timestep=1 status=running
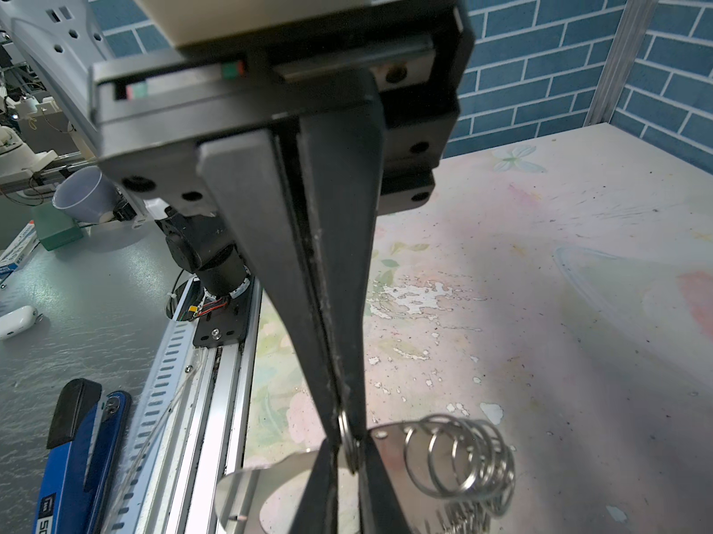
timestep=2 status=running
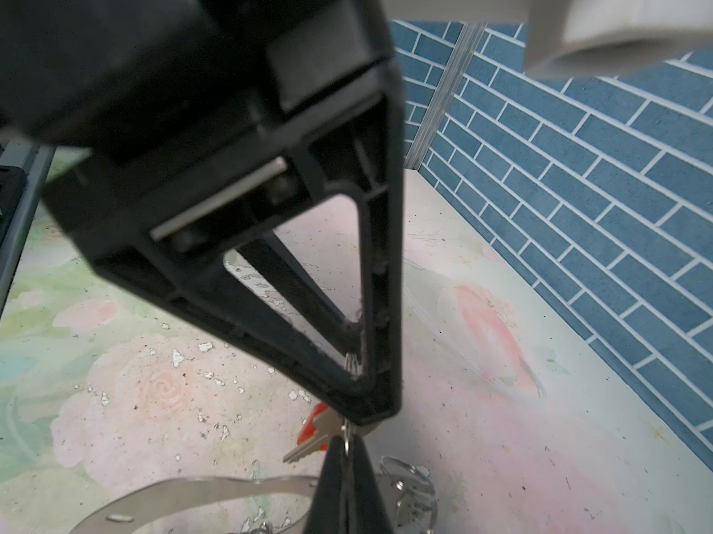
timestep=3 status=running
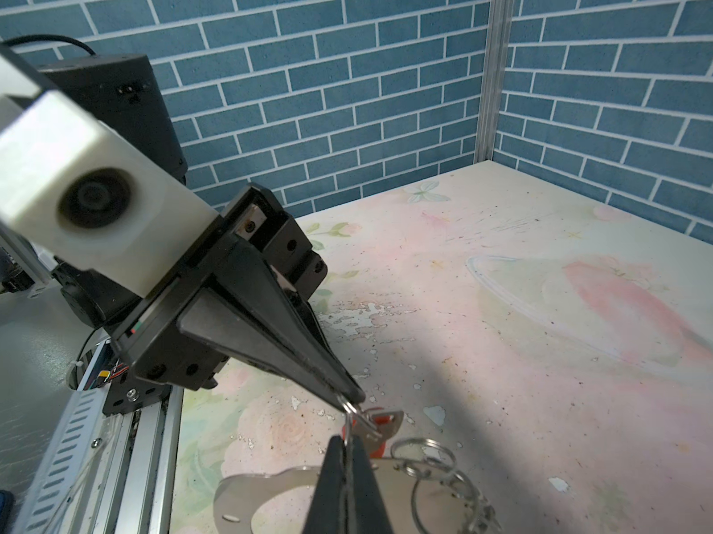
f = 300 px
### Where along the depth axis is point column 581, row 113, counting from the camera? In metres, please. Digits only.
0.587

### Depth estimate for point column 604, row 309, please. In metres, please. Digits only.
0.371

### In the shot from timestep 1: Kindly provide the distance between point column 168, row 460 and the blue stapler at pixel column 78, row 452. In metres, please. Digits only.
0.081

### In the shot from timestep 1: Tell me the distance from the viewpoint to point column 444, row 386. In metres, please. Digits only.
0.316

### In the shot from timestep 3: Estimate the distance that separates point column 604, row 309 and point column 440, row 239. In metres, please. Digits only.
0.235

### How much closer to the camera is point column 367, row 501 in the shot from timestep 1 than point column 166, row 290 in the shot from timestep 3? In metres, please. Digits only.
0.063

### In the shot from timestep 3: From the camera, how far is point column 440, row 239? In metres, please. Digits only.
0.529

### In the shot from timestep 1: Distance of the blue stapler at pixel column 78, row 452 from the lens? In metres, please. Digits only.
0.271

